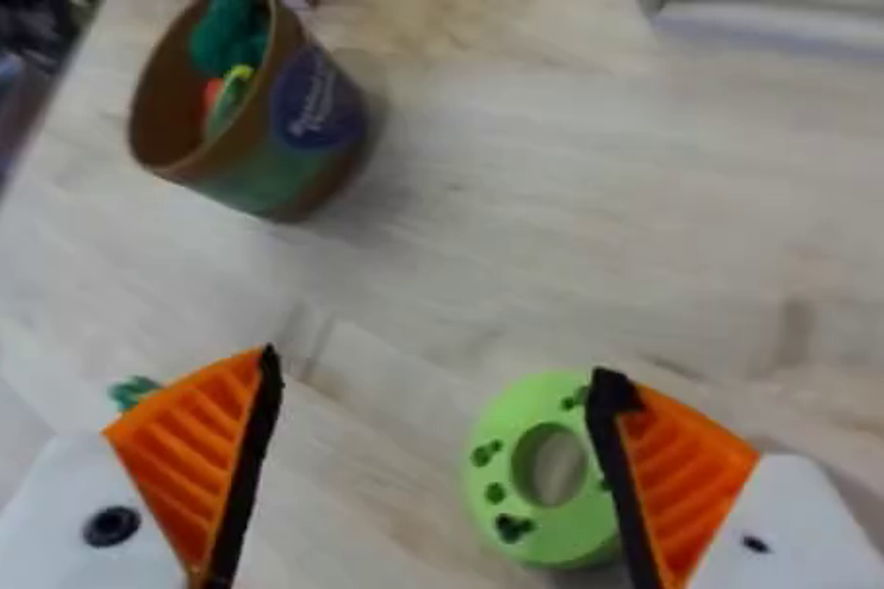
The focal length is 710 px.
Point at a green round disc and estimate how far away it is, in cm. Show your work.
Position in the image: (554, 533)
Opposite edges: (517, 382), (551, 567)
Span in the image = sqrt((551 - 517)^2 + (567 - 382)^2) = 188 px
Actual span ≈ 8.5 cm
Depth = focal length * actual span / span in the image = 710 * 8.5 / 188 = 32.1 cm
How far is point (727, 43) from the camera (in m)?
0.350
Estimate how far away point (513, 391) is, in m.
0.339
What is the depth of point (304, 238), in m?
0.489
